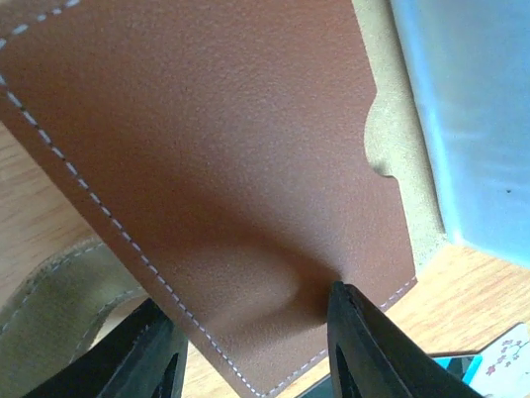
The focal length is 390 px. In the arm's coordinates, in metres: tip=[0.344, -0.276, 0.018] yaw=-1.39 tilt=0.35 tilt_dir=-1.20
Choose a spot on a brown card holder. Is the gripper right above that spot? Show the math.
Brown card holder: pixel (185, 81)
Where the gripper would land: (258, 304)
Offset right in the picture ≈ -0.015 m
Offset up in the picture ≈ 0.057 m
Picture right, in the arm's axes = (cos(yaw), sin(yaw)) = (cos(-1.39), sin(-1.39)) = (0.180, -0.984)
Picture up, in the arm's axes = (-sin(yaw), cos(yaw)) = (0.984, 0.180)
Move = offset right × picture right + offset up × picture up = -0.015 × (0.180, -0.984) + 0.057 × (0.984, 0.180) = (0.053, 0.025) m
New position = tip + move = (0.344, -0.276) + (0.053, 0.025) = (0.397, -0.251) m
Distance to move = √(0.053² + 0.025²) = 0.059 m
Lined up (within 0.02 m)? 0.059 ≥ 0.02, so no
